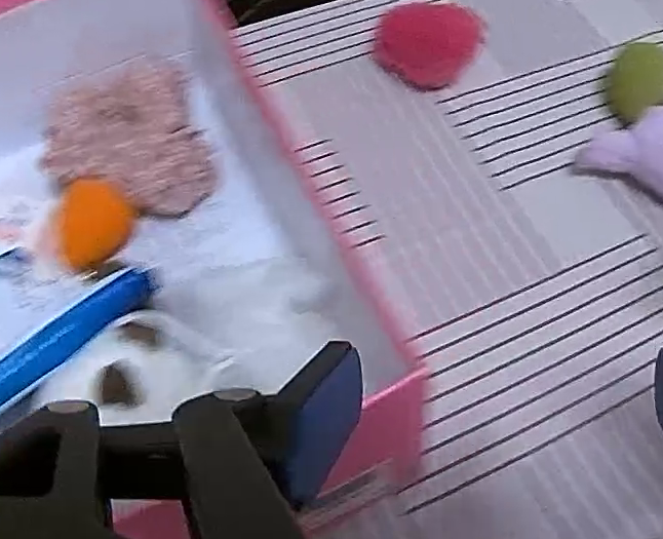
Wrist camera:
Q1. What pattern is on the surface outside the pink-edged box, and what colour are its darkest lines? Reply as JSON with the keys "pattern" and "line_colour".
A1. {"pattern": "stripes", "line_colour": "black"}

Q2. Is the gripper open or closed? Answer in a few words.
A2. It looks open

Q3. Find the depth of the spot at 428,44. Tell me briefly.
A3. Looks like 435 mm.

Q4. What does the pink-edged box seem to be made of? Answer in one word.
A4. Cardboard

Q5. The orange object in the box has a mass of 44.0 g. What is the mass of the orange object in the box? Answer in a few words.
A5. 44.0 g

